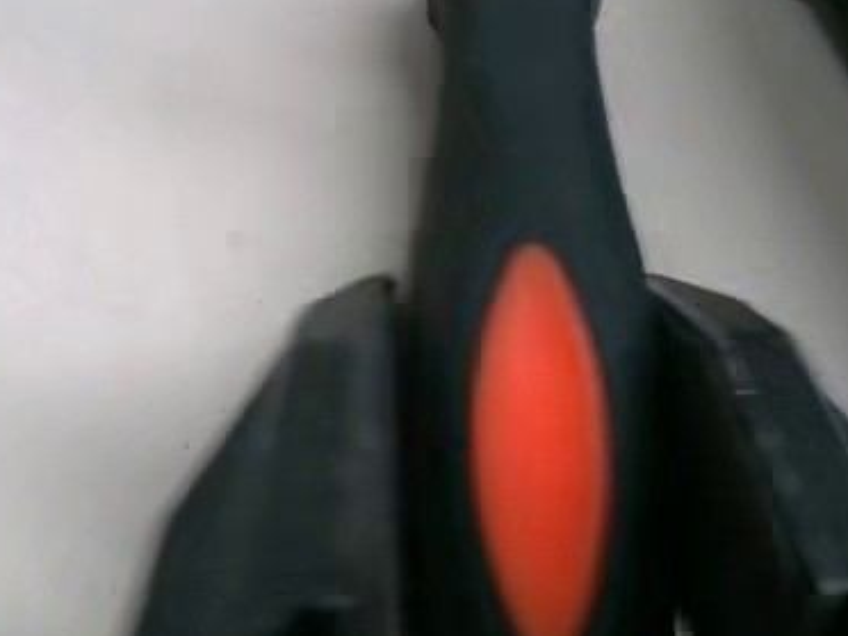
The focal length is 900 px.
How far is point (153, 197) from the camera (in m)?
0.102
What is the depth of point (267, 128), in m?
0.106
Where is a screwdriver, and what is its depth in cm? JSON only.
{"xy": [534, 580], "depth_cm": 7.3}
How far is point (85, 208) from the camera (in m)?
0.101
